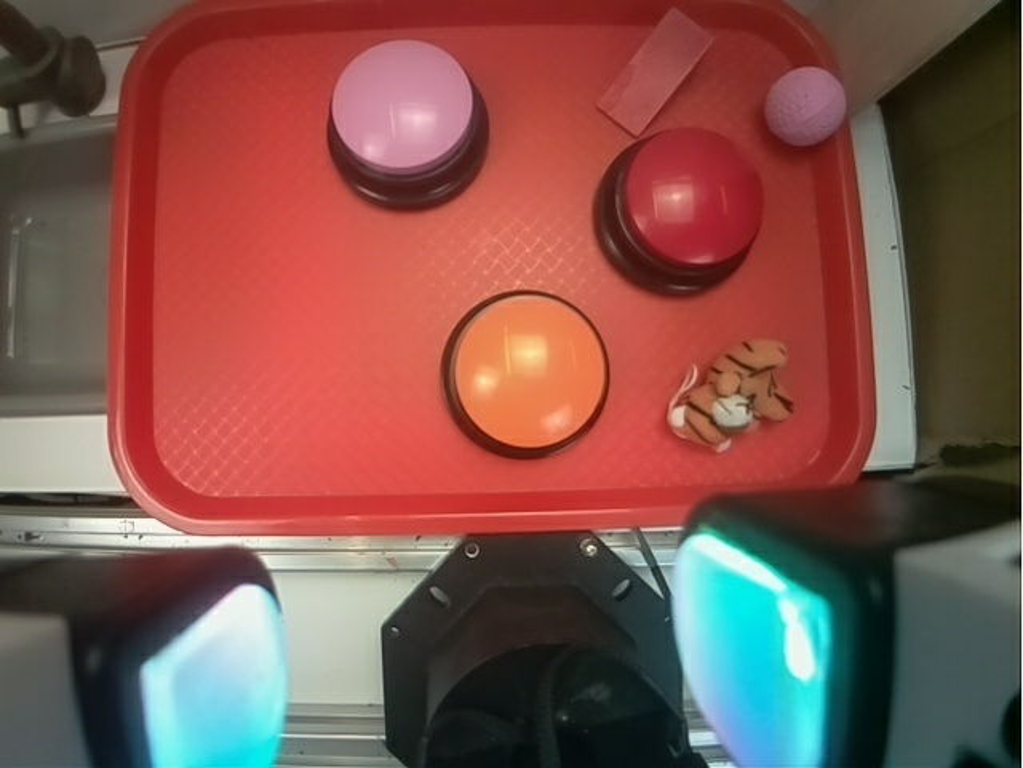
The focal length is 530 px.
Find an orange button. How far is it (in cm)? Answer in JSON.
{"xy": [526, 368], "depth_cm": 25.9}
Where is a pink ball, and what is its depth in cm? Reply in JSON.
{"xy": [803, 108], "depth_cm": 26.9}
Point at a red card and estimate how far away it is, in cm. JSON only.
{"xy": [656, 72], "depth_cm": 28.6}
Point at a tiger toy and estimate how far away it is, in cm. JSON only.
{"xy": [734, 396], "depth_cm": 25.9}
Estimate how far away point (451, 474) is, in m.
0.29
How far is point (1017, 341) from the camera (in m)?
0.24
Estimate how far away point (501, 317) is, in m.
0.26
